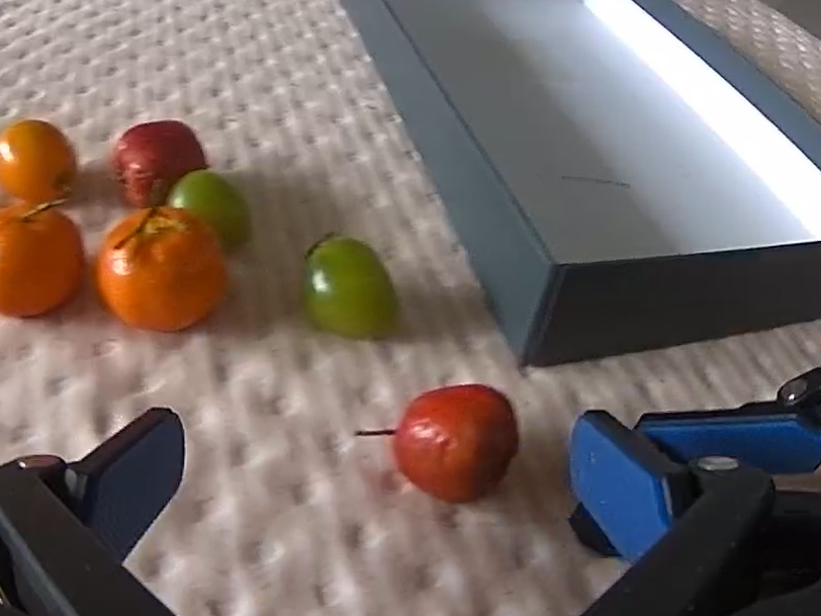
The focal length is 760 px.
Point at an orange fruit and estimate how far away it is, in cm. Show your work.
Pixel: (159, 271)
Endpoints: (96, 269), (226, 269)
Size in pixels = 226 - 96 = 130 px
Physical size ≈ 3.9 cm
Depth = focal length * physical size / size in pixels = 760 * 3.9 / 130 = 22.8 cm
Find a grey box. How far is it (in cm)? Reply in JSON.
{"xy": [636, 193], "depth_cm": 30.7}
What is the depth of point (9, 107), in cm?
32.0
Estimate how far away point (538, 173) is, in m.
0.31
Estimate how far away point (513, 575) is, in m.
0.17
